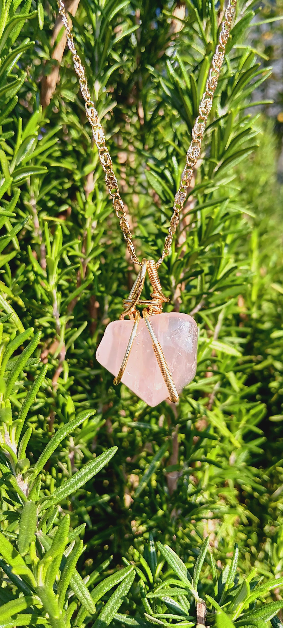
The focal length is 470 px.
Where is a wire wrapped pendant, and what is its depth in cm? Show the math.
Pixel: (150, 344)
Endpoints: (143, 260), (156, 404)
Size in the image = √((156 − 143)² + (404 − 260)²) = 145 px
Physical size ≈ 4.2 cm
Distance = focal length × physical size / size in the image = 470 × 4.2 / 145 = 13.6 cm
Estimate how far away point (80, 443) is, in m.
0.142
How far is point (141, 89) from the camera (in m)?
0.163
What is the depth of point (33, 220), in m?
0.141
